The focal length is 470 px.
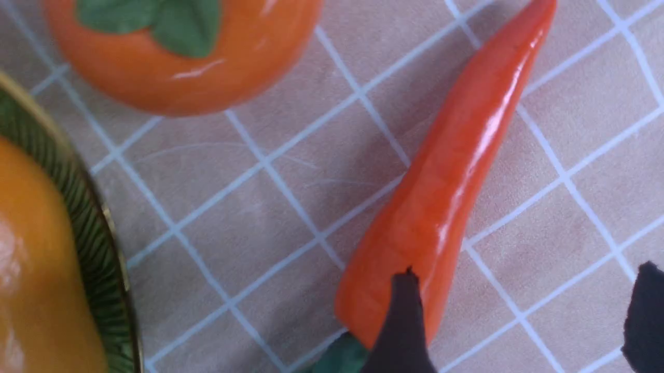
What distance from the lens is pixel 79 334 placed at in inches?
6.66

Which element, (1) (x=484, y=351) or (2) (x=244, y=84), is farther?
(1) (x=484, y=351)

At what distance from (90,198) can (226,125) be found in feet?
0.20

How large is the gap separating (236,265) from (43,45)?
128 millimetres

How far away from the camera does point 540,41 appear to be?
0.597 feet

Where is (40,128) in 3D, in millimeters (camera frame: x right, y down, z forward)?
(-112, -25, 175)

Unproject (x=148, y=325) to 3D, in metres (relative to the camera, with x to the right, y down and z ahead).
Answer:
(-0.090, 0.060, 0.219)

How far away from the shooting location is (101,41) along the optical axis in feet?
0.49

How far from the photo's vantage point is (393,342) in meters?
0.09

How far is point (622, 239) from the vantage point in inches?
8.02

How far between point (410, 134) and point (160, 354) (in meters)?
0.15

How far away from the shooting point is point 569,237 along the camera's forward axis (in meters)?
0.20

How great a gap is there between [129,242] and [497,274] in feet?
0.54

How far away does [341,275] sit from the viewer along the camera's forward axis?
0.695ft

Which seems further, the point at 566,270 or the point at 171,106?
the point at 566,270

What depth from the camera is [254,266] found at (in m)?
0.21

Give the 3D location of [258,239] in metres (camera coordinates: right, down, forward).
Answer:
(-0.038, 0.020, 0.212)

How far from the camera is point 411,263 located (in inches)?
6.97

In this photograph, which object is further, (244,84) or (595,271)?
(595,271)

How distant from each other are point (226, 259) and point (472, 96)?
0.13m

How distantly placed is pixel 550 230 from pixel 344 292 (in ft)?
0.31
